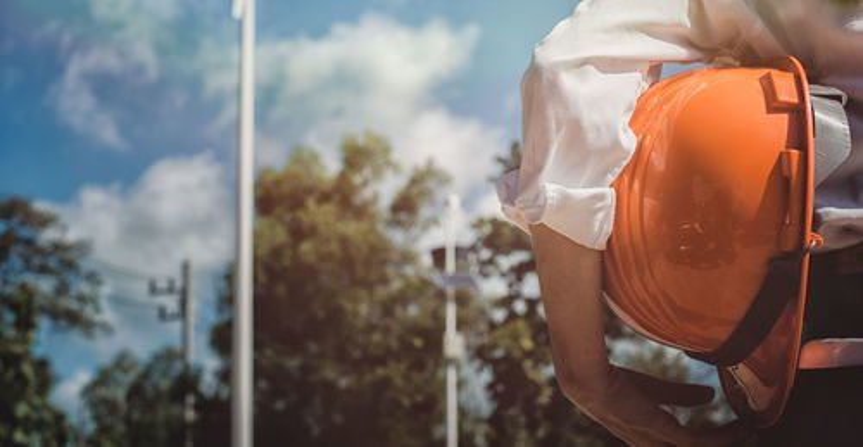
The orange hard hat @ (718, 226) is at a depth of 39.8 in.
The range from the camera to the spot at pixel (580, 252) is 40.7 in.
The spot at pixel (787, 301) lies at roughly 38.8 in from the camera.
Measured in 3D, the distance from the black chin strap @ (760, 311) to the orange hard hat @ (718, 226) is 2.9 in.
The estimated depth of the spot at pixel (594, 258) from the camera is 41.0 in.
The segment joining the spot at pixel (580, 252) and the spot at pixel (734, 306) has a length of 5.0 in.
